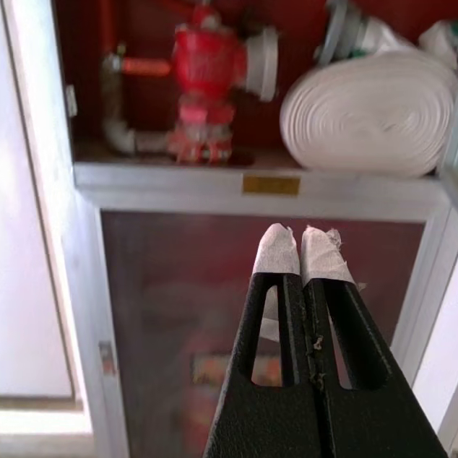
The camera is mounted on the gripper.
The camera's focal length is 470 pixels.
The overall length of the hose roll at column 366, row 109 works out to twenty-six centimetres.
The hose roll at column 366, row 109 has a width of eighteen centimetres.
